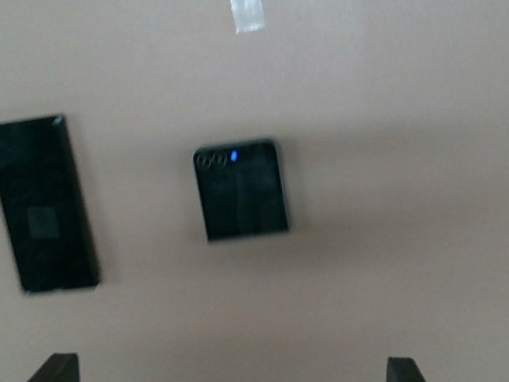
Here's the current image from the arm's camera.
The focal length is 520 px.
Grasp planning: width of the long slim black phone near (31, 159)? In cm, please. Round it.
approx. 7 centimetres

